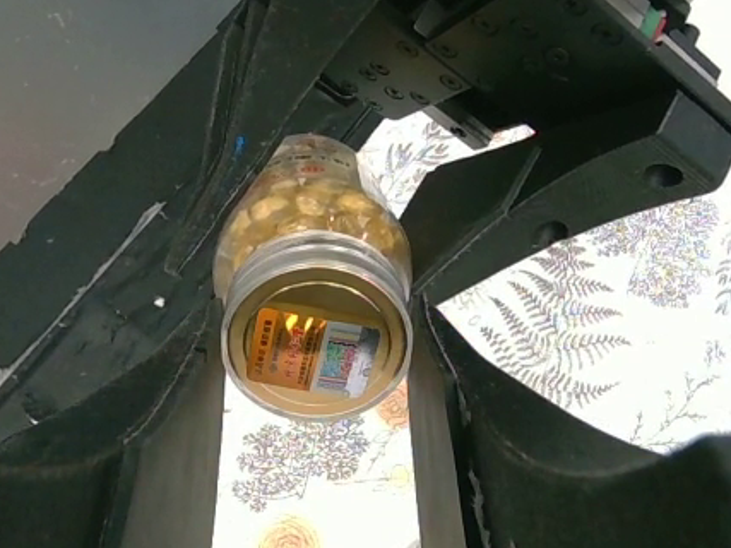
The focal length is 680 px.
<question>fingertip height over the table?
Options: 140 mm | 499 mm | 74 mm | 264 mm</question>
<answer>264 mm</answer>
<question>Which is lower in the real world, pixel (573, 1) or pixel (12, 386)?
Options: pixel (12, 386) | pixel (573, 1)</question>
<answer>pixel (12, 386)</answer>
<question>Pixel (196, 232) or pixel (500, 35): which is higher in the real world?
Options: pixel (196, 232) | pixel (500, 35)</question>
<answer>pixel (500, 35)</answer>
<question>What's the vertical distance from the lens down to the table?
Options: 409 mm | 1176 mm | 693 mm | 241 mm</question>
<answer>409 mm</answer>
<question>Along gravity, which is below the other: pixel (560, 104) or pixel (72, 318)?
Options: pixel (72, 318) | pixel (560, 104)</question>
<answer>pixel (72, 318)</answer>
